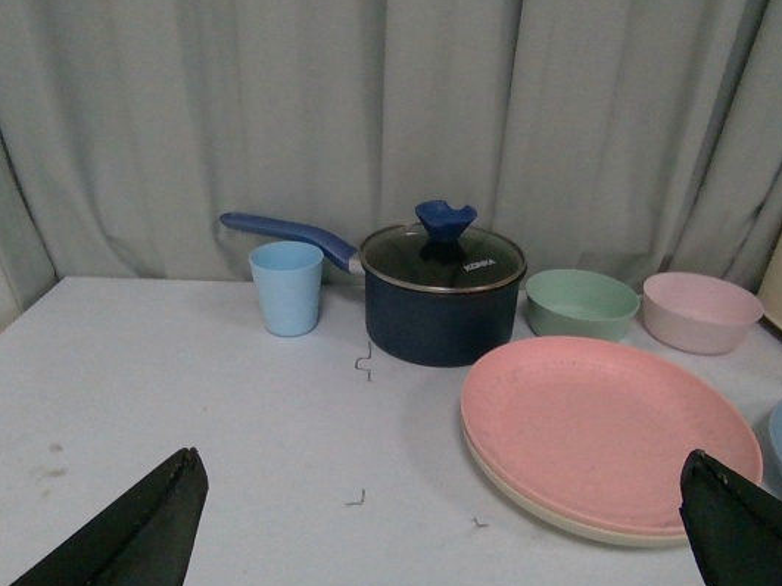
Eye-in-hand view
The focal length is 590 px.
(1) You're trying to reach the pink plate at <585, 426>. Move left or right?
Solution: Right.
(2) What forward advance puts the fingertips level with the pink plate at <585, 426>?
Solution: ~31 cm.
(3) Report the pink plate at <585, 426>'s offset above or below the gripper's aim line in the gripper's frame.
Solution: Down: 25 cm.
